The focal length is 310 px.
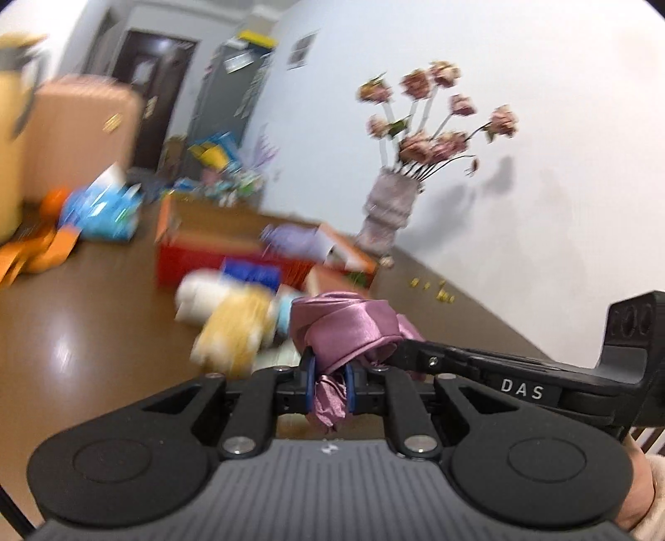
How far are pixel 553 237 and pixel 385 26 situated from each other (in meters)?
1.351

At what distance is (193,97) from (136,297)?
4625 millimetres

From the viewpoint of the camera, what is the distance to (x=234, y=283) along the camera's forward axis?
0.359 m

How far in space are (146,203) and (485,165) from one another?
36.45 inches

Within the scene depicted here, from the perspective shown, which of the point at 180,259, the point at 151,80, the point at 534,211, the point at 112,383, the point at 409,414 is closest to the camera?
the point at 409,414

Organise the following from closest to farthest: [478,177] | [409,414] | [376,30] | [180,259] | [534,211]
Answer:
[409,414] → [180,259] → [534,211] → [478,177] → [376,30]

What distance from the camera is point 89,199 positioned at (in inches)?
14.49

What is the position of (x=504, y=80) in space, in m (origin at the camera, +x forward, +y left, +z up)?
(0.726, -0.550, 0.626)

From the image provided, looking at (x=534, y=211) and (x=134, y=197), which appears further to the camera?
(x=534, y=211)

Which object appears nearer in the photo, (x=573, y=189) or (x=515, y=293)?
(x=573, y=189)

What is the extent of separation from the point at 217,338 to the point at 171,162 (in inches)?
167.89

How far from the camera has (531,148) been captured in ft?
2.234

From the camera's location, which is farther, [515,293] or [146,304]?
[515,293]

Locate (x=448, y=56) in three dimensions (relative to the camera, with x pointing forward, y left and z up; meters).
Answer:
(0.903, -0.444, 0.841)

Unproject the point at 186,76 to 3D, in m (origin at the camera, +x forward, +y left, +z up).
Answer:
(3.439, 2.100, 2.907)

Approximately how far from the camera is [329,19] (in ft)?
5.537

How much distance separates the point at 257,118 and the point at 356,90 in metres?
1.516

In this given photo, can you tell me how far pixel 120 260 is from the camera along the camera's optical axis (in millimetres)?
369

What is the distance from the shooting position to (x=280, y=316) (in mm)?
355

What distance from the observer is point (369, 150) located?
127.8 centimetres

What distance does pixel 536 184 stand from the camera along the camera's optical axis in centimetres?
67.9

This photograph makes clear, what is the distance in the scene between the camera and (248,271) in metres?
0.367

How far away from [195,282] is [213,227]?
0.276 metres
